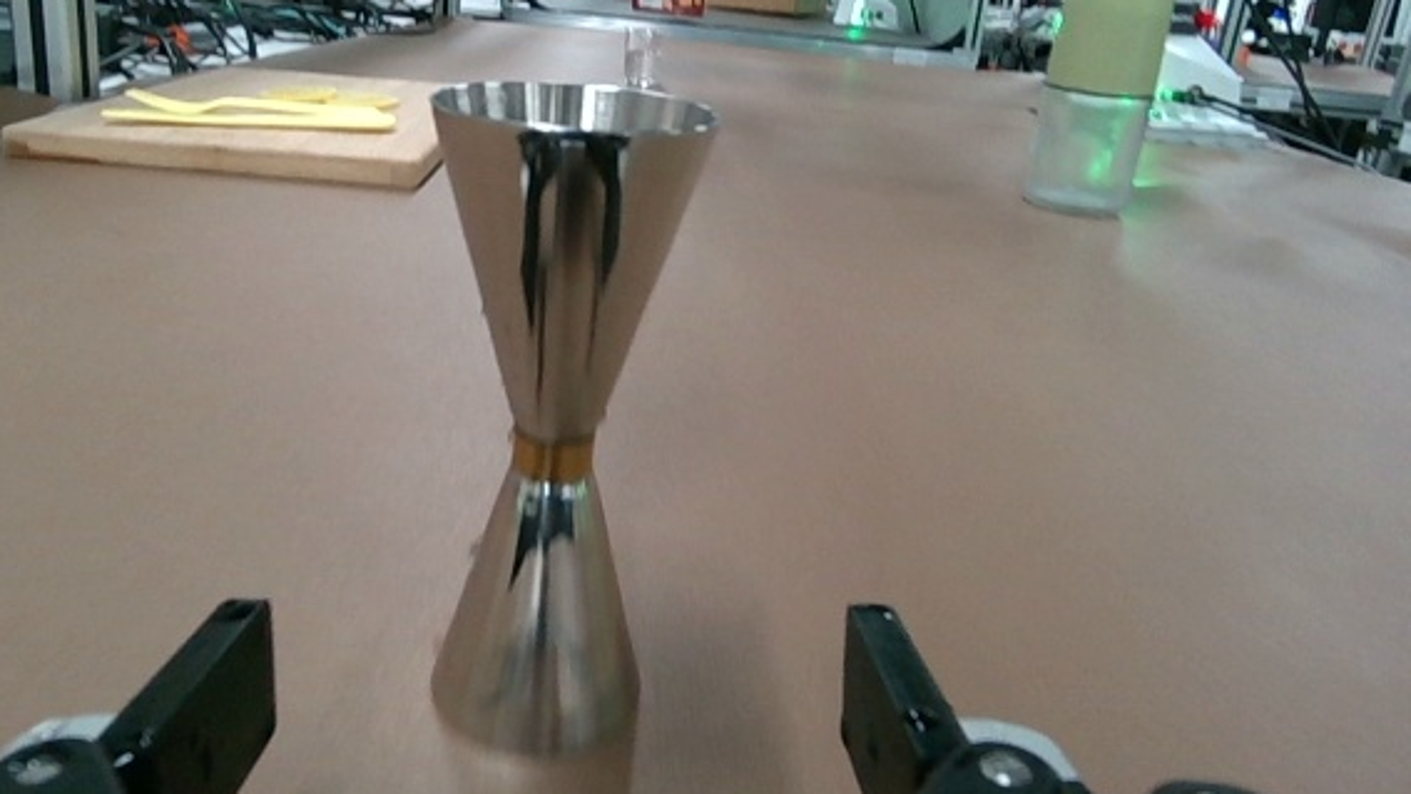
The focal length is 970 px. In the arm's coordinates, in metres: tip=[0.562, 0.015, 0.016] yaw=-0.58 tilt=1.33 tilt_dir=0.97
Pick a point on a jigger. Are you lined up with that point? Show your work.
Jigger: pixel (563, 394)
Going straight down, the gripper lands at: (563, 621)
Error right in the image ≈ -0.002 m
Error up in the image ≈ 0.013 m
Image right, in the arm's axes = (cos(yaw), sin(yaw)) = (cos(-0.58), sin(-0.58)) = (0.836, -0.548)
Image up, in the arm's axes = (-sin(yaw), cos(yaw)) = (0.548, 0.836)
Move = error right * image right + error up * image up = -0.002 * (0.836, -0.548) + 0.013 * (0.548, 0.836) = (0.005, 0.012) m
New position = tip + move = (0.562, 0.015) + (0.005, 0.012) = (0.567, 0.027) m
Length of the move = sqrt(0.005^2 + 0.012^2) = 0.013 m
Lined up (within 0.02 m)? 0.013 < 0.02, so yes
